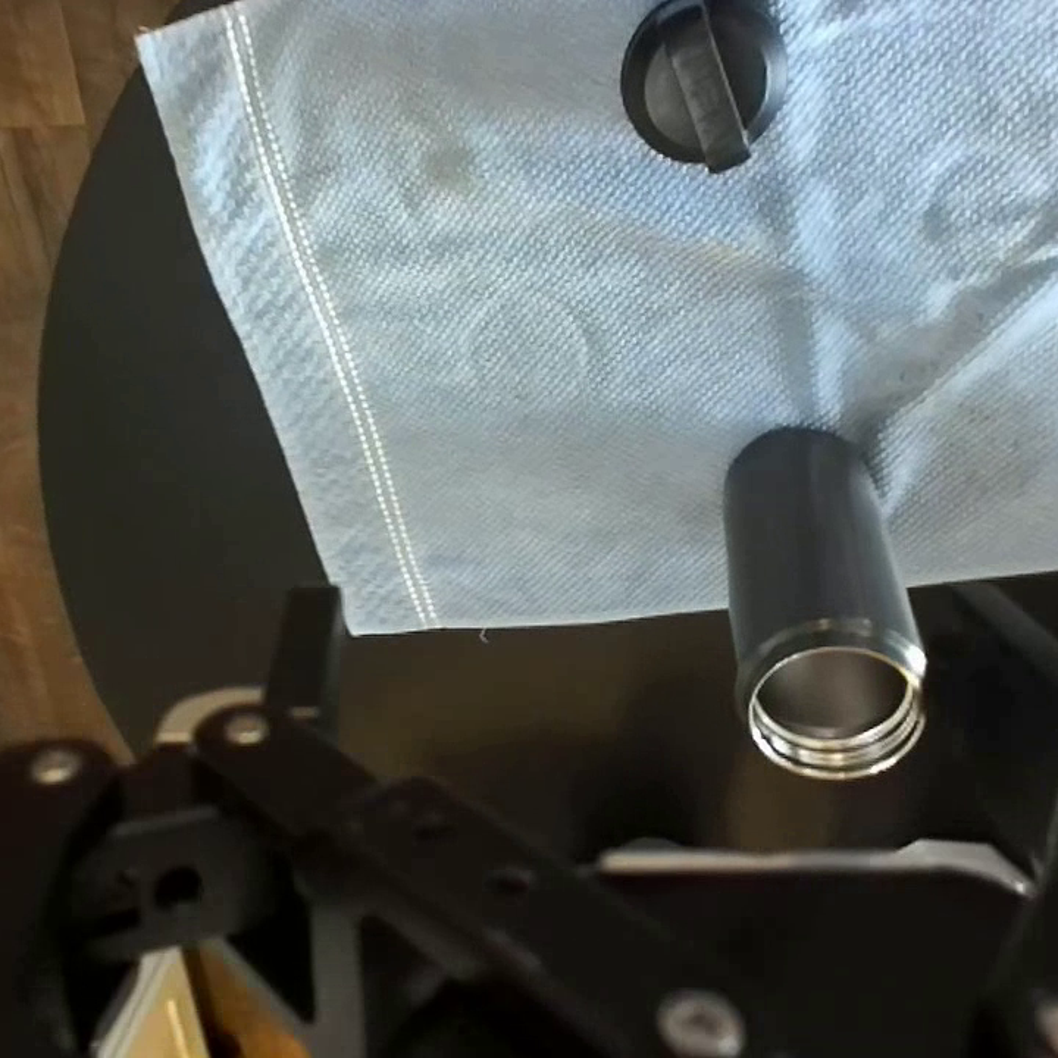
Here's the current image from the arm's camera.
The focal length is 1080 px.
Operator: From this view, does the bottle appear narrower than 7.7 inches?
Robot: yes
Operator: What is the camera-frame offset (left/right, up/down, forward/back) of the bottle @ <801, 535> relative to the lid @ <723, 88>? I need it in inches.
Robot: right: 2.2 inches, down: 7.7 inches and forward: 2.6 inches
